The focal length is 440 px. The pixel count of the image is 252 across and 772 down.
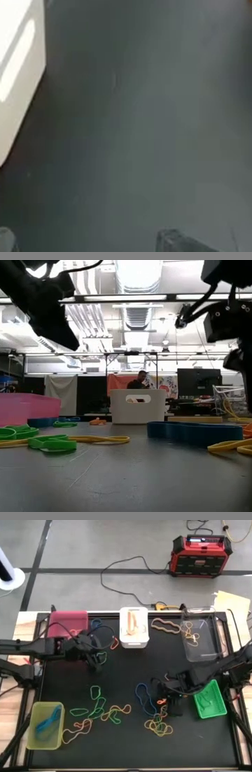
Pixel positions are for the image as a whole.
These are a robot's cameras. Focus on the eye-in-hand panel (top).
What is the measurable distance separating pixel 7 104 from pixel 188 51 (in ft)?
0.490

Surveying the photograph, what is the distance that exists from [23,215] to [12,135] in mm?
57

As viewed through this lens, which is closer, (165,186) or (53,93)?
(165,186)

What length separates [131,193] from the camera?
0.931 feet

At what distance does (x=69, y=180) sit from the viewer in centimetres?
28.8

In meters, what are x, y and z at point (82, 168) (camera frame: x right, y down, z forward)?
(-0.030, 0.028, 0.293)

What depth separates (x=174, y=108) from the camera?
320 millimetres

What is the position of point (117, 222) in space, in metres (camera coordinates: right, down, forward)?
(-0.006, 0.060, 0.273)

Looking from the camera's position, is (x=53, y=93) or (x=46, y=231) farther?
(x=53, y=93)

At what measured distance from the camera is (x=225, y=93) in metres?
0.327

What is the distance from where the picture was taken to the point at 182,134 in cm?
30.8

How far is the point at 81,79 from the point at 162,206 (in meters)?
0.115

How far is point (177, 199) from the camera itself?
0.283 metres

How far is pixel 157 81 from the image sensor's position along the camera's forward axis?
332 mm

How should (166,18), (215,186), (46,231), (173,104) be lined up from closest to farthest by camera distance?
1. (46,231)
2. (215,186)
3. (173,104)
4. (166,18)

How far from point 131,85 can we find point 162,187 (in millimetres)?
83

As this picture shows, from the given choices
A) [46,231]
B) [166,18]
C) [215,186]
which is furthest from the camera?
[166,18]

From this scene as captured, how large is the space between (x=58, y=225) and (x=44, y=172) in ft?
0.128

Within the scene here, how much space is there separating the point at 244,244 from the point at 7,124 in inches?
6.33

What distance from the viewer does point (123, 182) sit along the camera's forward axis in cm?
28.8

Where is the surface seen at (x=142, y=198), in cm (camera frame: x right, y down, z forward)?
(1.0, 4.6, 28.3)

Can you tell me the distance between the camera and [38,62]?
31.2 cm

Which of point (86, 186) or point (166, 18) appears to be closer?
point (86, 186)
